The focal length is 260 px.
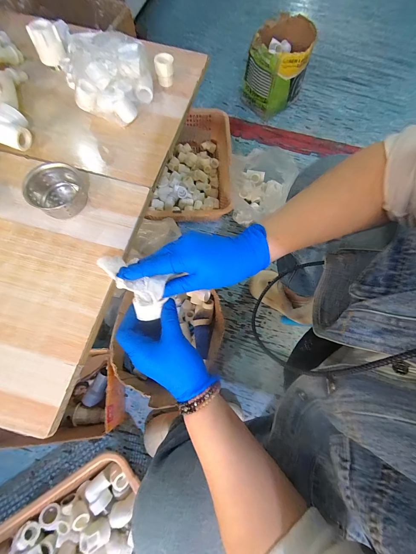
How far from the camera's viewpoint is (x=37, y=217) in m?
0.370

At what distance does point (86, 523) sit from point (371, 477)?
0.668 m

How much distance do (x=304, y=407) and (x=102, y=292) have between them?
296 mm

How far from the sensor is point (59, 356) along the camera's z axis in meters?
0.307

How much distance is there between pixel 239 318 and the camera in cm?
80.2

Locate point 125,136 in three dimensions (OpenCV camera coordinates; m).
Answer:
(-0.140, -0.239, 0.434)

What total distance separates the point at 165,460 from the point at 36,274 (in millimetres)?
300

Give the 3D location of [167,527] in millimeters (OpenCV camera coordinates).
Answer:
(-43, 266, 270)

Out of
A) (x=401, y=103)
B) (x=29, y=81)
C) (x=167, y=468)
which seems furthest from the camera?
(x=401, y=103)

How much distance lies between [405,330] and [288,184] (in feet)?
2.229

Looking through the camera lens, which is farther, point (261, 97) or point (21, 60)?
point (261, 97)

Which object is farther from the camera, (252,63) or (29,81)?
(252,63)

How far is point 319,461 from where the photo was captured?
317 mm

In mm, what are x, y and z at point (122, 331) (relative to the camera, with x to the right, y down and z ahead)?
(-97, 62, 290)

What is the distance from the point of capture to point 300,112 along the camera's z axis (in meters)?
1.107

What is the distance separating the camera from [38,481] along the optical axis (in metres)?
0.656

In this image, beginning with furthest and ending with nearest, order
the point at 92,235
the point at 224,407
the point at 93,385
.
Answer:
the point at 93,385 → the point at 92,235 → the point at 224,407

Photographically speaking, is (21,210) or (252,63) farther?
(252,63)

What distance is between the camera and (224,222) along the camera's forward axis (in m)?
0.905

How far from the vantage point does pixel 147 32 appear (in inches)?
52.40

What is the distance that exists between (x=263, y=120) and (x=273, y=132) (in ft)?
0.270

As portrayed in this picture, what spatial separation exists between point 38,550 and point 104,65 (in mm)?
952

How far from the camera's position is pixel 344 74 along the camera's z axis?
1.189 meters
